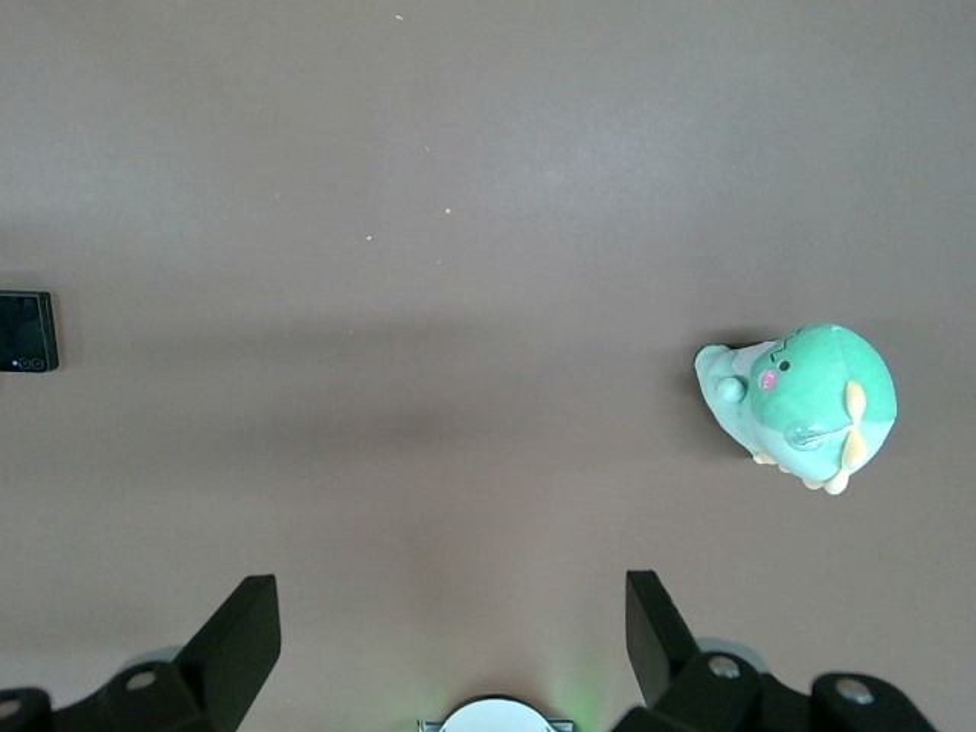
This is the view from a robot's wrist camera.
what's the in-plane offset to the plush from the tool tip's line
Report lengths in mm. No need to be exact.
right by 247 / up by 4

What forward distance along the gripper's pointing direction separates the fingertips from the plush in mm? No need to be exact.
275

